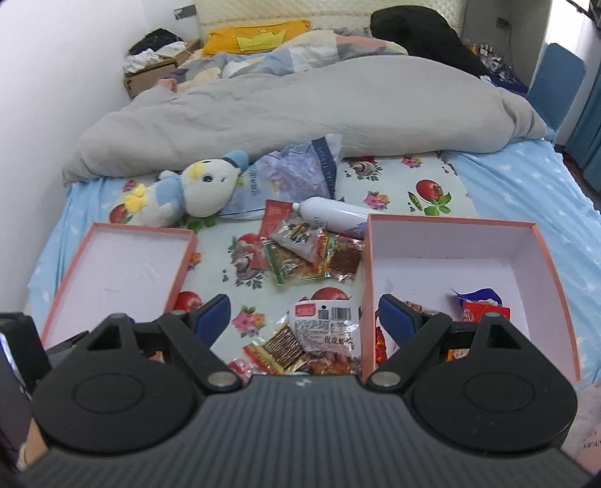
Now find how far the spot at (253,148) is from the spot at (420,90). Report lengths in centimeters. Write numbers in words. fifty-two centimetres
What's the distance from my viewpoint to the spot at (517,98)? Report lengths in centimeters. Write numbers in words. sixty-five centimetres
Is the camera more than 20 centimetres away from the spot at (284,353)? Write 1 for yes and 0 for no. 1
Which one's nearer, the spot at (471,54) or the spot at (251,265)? the spot at (251,265)
